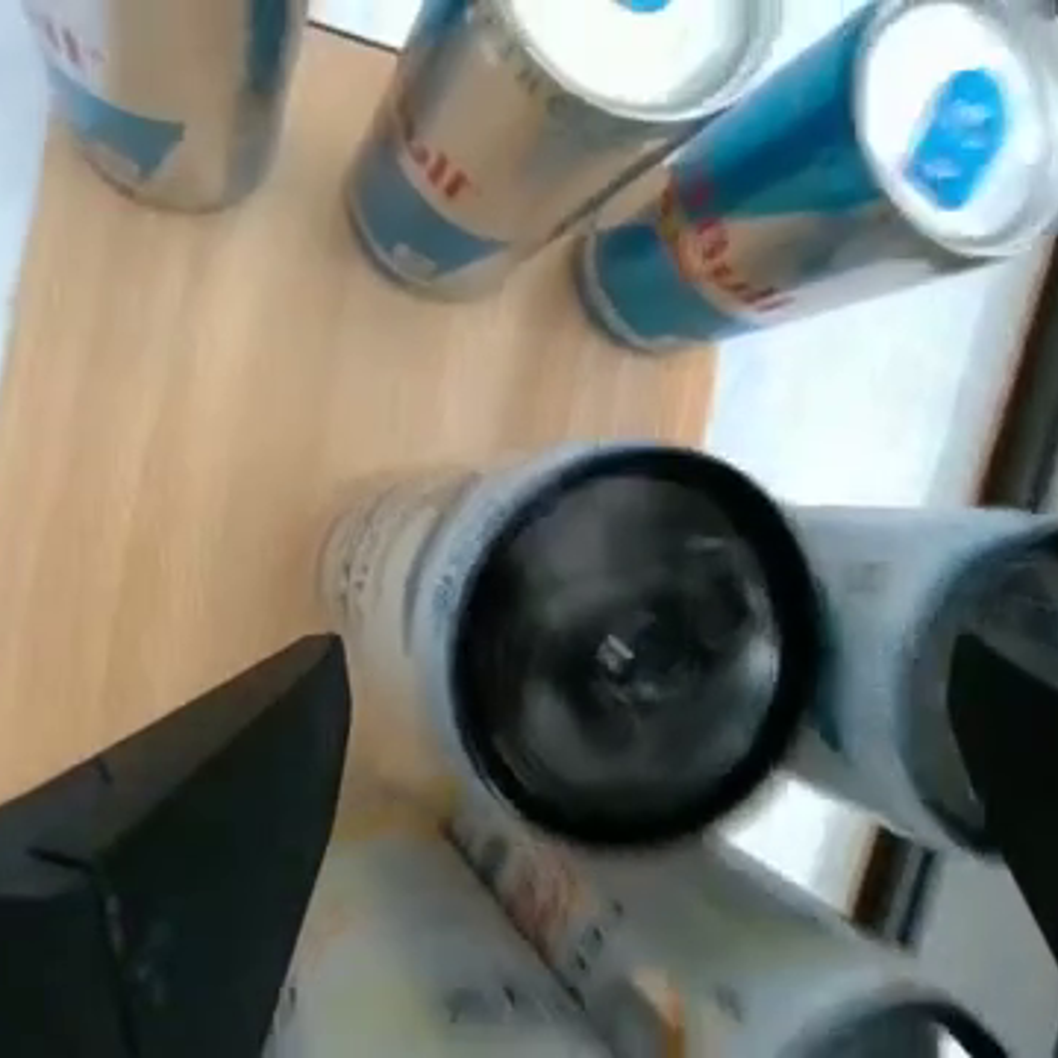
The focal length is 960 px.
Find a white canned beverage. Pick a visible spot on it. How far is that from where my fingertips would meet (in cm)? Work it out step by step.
Where the fingertips would meet: at (647, 691), depth ≈ 10.9 cm
White canned beverage: at (571, 589), depth ≈ 12.4 cm
Ahead = object depth - fingertip depth = 12.4 - 10.9 = 1.5 cm
Right of the fingertips ≈ -0.8 cm
Down from the fingertips ≈ -1.1 cm
Distance = √(ahead² + right² + down²) = √(1.5² + (-0.8)² + (-1.1)²) = 2.0 cm
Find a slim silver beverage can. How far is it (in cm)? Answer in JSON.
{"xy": [166, 69], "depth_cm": 16.7}
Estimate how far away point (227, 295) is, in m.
0.252
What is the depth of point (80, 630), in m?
0.242
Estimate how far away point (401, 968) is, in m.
0.171
